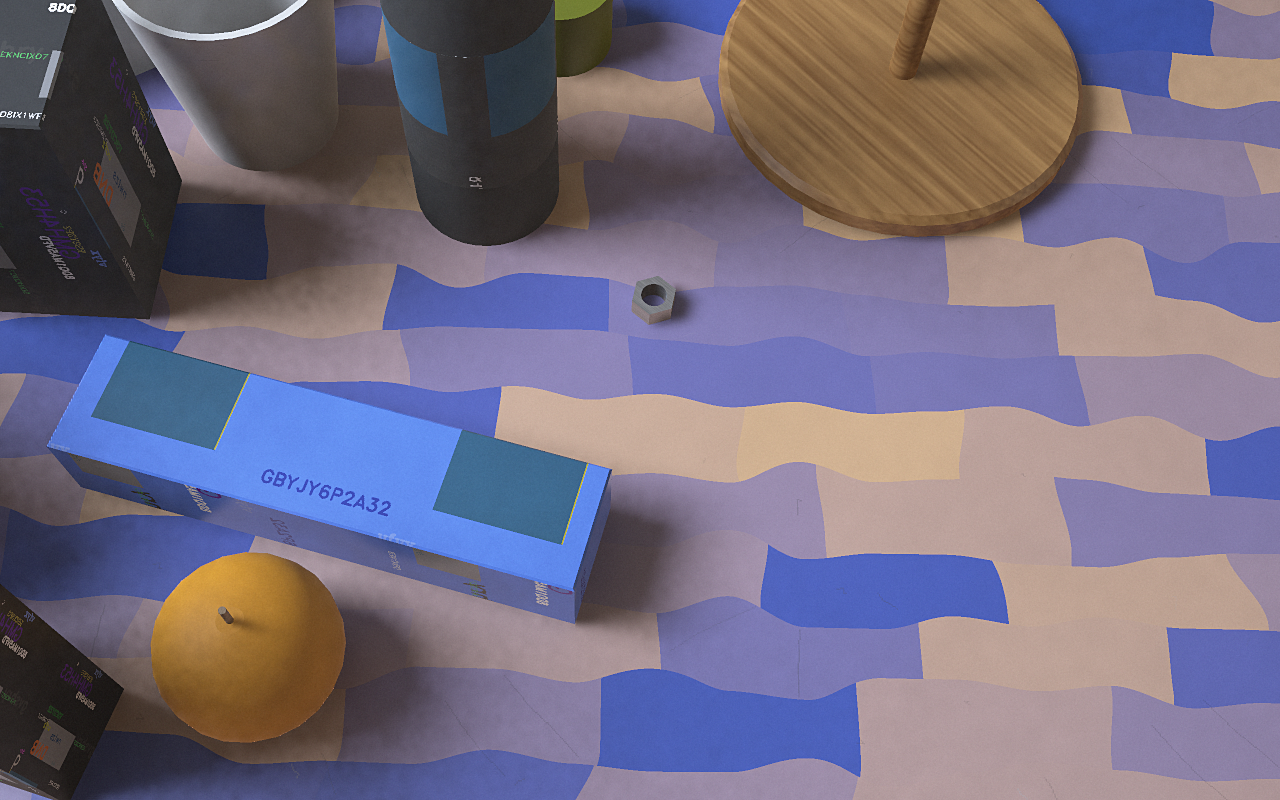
Which is farther away in this picture, the nut near (653, 289) or the box near (336, 477)?
the nut

how far away is the surface at (803, 500) from the camera in this shot
51.0 centimetres

What distance separates the surface at (866, 180) from the camera?
56.0 centimetres

Give me the depth of the surface at (863, 428).
52.4 centimetres

How far would I have to move to get from the box near (336, 477) to the nut near (653, 289) in a straight line?
15.3 centimetres

Estimate depth: the surface at (204, 153).
57.1 centimetres

Tell me the distance from the viewpoint to the surface at (878, 202).
55.5 centimetres

Need the closer of the surface at (1, 14) and the surface at (5, 317) to the camera.
the surface at (1, 14)

